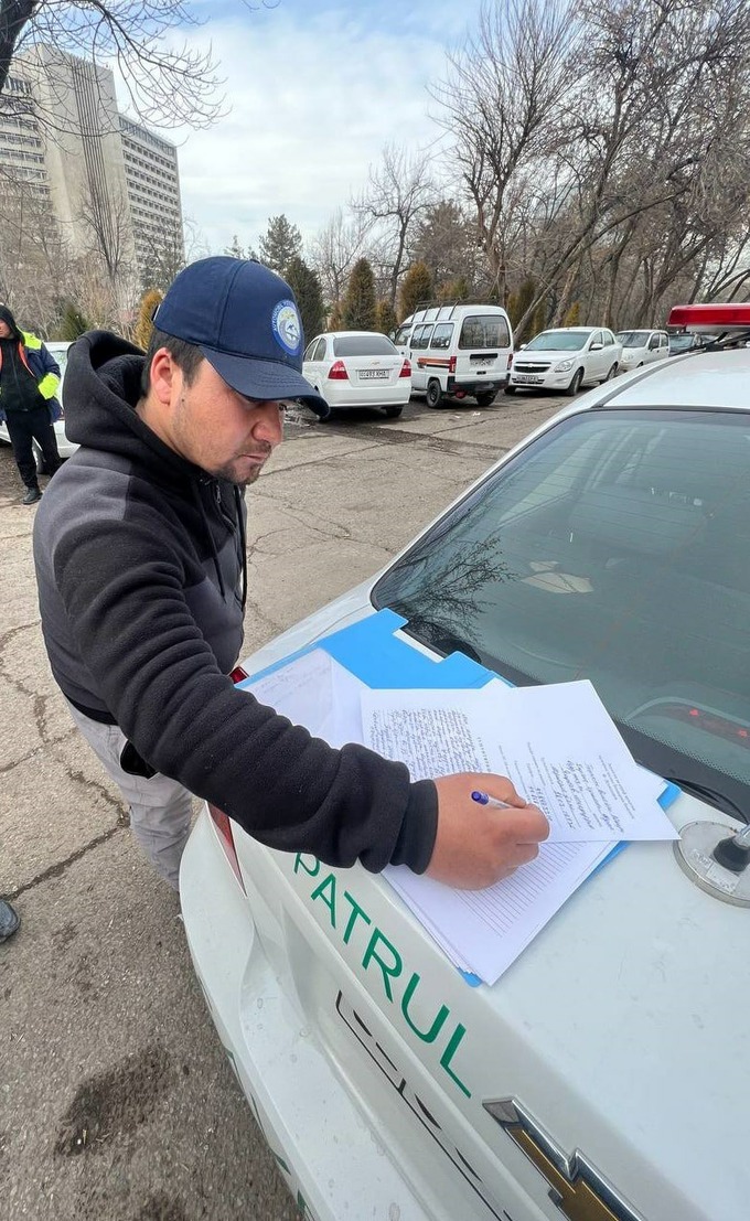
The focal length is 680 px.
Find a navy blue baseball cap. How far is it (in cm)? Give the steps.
Location: (240, 328)
Endpoints: (182, 270), (328, 411)
Size in pixels = sqrt((328 - 182)**2 + (411 - 270)**2) = 203 px
Real size ~ 25.3 cm
Depth = focal length * real size / size in pixels = 680 * 25.3 / 203 = 84.7 cm
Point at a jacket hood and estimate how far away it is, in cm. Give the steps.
Location: (114, 404)
Endpoints: (75, 342), (161, 478)
Size in pixels = sqrt((161 - 75)**2 + (478 - 342)**2) = 161 px
Real size ~ 21.3 cm
Depth = focal length * real size / size in pixels = 680 * 21.3 / 161 = 90.0 cm
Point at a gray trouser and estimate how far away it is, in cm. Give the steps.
Location: (143, 799)
Endpoints: (70, 704), (178, 889)
Size in pixels = sqrt((178 - 70)**2 + (889 - 704)**2) = 214 px
Real size ~ 39.5 cm
Depth = focal length * real size / size in pixels = 680 * 39.5 / 214 = 125.5 cm
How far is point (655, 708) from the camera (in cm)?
91.6
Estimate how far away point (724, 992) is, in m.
0.625
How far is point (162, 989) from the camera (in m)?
1.340
